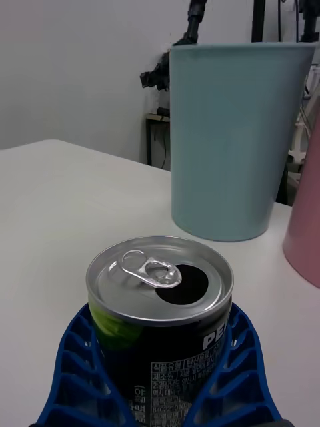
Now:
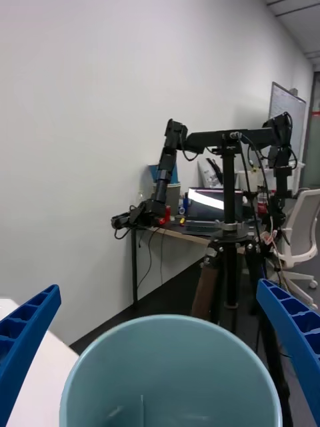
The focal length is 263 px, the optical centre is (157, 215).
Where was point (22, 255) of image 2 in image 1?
[48, 136]
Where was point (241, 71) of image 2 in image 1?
out of view
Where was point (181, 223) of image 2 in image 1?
hidden
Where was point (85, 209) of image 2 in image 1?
[102, 95]
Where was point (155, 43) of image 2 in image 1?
out of view
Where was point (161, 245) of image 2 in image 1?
hidden
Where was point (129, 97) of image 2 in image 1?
out of view
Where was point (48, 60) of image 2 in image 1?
out of view
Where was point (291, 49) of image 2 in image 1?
out of view
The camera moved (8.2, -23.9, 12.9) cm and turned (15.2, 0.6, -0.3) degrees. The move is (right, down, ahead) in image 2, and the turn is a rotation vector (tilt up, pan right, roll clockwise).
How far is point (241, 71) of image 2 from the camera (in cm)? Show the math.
Match in image 1: out of view, so can't triangulate
Depth by eye ≈ 278.7 cm
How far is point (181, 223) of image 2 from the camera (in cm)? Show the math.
Match in image 1: hidden, so can't triangulate
Depth by eye ≈ 171.9 cm
